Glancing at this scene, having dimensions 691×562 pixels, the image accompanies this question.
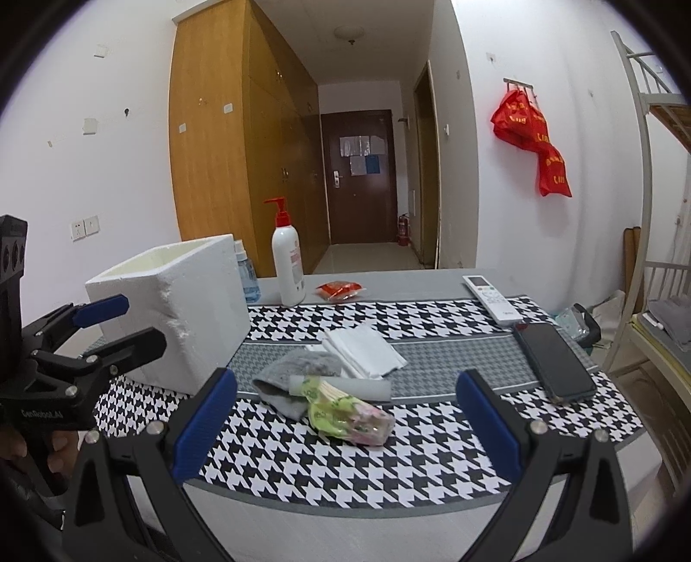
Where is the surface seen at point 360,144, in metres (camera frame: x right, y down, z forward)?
(0.210, -2.169, 3.404)

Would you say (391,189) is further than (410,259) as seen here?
Yes

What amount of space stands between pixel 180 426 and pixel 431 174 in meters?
2.892

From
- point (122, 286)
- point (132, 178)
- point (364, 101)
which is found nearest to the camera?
point (122, 286)

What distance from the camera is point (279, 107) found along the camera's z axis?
1.722m

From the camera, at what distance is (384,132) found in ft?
10.797

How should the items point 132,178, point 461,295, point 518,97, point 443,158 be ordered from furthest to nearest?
point 443,158 > point 132,178 > point 518,97 > point 461,295

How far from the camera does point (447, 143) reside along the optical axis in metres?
1.545

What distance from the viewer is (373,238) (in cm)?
396.3

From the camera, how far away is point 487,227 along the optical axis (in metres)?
1.236

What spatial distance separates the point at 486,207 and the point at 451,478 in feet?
4.452

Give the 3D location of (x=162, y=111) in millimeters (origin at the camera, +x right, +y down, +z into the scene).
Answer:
(-1205, -1200, 1098)

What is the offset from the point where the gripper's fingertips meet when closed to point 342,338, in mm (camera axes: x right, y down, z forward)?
(-6, 25, 234)

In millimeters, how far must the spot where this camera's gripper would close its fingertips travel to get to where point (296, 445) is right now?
145

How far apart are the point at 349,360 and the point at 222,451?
18.0 cm

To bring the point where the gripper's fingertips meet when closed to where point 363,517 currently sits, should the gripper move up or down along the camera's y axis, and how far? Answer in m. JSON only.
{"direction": "down", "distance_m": 0.131}

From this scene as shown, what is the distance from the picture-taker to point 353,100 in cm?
312.1

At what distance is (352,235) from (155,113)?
10.557 ft

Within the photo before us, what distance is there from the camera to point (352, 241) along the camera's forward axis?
4021 mm

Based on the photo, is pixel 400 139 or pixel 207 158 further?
pixel 400 139

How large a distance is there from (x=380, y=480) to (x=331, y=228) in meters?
3.962

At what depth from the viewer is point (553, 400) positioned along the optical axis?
20.7 cm

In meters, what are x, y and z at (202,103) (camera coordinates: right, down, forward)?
(-0.898, -1.195, 1.148)

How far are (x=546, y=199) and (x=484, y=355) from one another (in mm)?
1385

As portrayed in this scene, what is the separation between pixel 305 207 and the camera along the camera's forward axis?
2.701 m

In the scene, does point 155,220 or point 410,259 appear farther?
point 410,259

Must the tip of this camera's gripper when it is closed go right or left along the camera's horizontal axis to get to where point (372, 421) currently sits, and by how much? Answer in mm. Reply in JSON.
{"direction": "right", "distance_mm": 21}
